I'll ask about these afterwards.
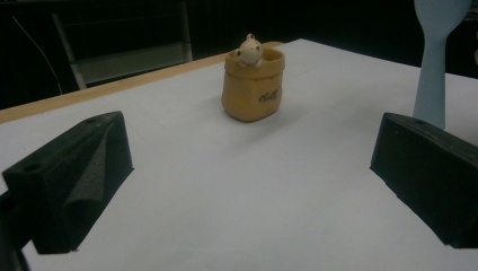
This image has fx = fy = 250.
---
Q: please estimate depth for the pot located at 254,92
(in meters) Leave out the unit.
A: 0.355
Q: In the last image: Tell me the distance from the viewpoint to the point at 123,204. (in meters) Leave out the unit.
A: 0.241
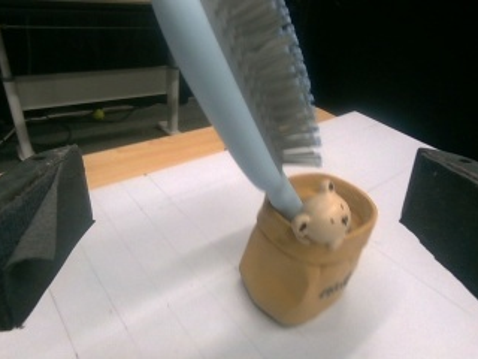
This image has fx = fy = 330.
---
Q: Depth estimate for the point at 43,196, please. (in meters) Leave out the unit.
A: 0.069
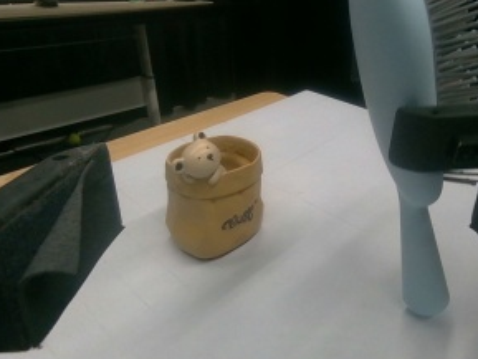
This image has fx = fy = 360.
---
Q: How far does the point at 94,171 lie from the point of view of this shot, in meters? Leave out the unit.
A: 0.083
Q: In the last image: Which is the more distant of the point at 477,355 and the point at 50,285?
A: point at 477,355
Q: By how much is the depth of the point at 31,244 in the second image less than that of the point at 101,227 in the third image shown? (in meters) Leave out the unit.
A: 0.020
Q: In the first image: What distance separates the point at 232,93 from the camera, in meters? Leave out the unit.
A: 0.362
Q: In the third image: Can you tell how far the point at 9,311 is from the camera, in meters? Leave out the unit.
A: 0.061
